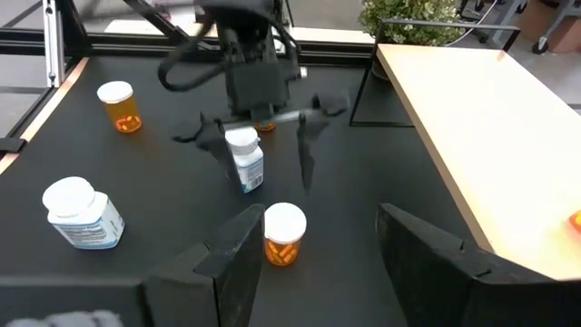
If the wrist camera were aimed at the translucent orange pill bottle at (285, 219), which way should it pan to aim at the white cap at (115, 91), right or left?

left

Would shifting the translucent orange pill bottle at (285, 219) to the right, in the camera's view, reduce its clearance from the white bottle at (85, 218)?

no

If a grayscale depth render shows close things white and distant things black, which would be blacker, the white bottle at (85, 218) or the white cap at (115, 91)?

the white cap

